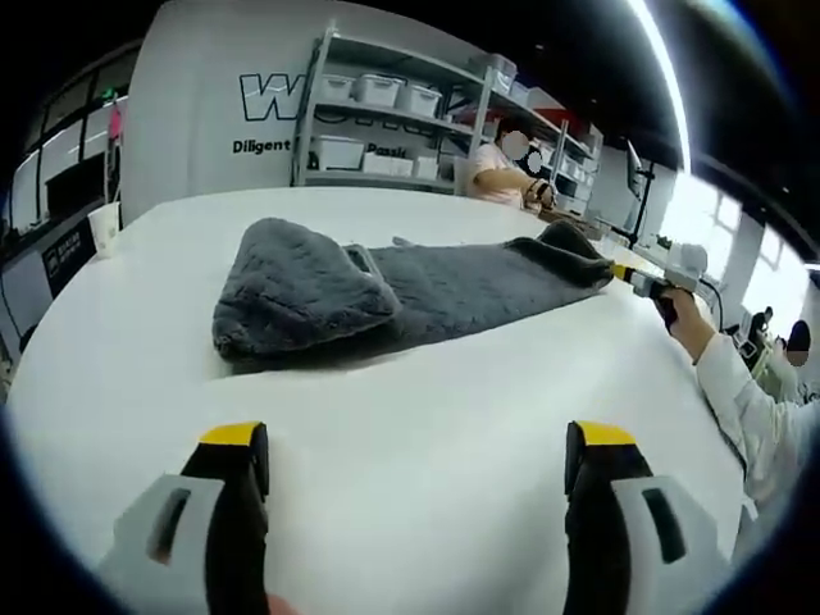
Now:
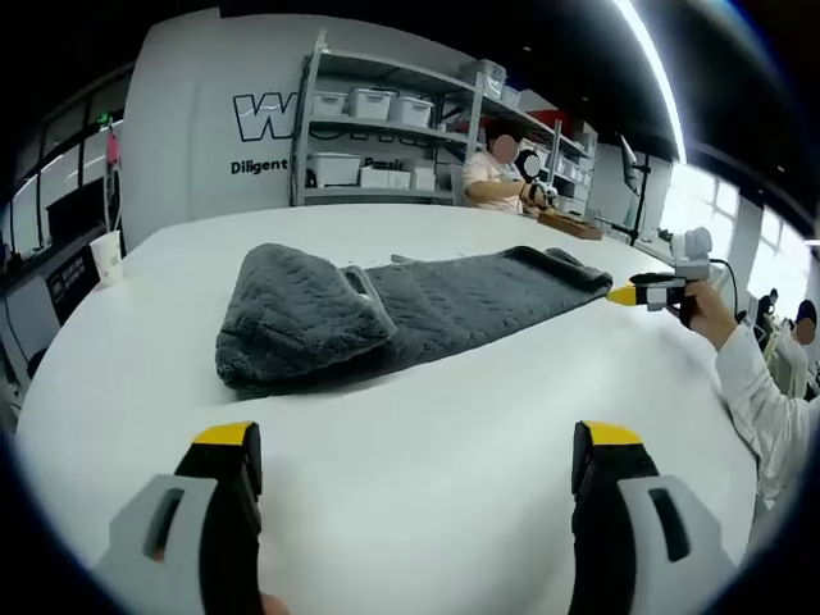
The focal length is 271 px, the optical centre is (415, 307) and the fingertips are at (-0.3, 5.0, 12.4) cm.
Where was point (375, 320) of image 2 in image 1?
[380, 297]
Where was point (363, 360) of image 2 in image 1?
[365, 337]
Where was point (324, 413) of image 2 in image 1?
[323, 390]
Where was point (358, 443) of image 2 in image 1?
[358, 423]
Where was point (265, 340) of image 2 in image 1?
[266, 312]
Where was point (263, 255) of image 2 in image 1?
[265, 229]
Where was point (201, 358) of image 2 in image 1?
[197, 330]
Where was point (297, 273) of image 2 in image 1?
[300, 248]
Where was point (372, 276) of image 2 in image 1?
[374, 255]
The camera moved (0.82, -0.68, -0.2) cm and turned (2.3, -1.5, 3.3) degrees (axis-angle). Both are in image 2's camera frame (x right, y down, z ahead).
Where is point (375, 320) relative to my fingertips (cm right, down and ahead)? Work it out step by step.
Match in image 1: (380, 297)
Lens distortion: small
Corrected for the turn = (380, 297) rotated by (-2.3, 1.5, -3.3) degrees = (387, 310)
Shift in x = 387 − 375 = 12 px
Pixels from centre = 387 − 415 = -28 px
Depth = (focal length × move right − pixels from centre × move ahead) ÷ shift = (271 × 0.82 − (-28) × (-0.2)) ÷ 12 = (222.22 − 5.6) ÷ 12 = 216.62 ÷ 12 = 18.1 cm
Right of the camera = (x − centre x) × depth ÷ focal length = (375 − 415) × 18.1 ÷ 271 = -2.7 cm
Down from the camera = (y − centre y) × depth ÷ focal length = (320 − 307) × 18.1 ÷ 271 = 0.9 cm
Offset = (right, down, depth) − fingertips = (-2.7, 0.9, 18.1) − (-0.3, 5.0, 12.4) = (-2.4, -4.1, 5.7) cm
Would closing now pinch that exact spot? no
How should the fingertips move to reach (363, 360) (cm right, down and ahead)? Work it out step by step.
Match in image 1: (365, 337)
Lens distortion: too large to triangulate
Depth ≈ 18.8 cm
Right of the camera ≈ -3.7 cm
Down from the camera ≈ 3.8 cm
Offset = (right, down, depth) − fingertips = (-3.7, 3.8, 18.8) − (-0.3, 5.0, 12.4) = (-3.4, -1.2, 6.4) cm
Would closing now pinch that exact spot? no
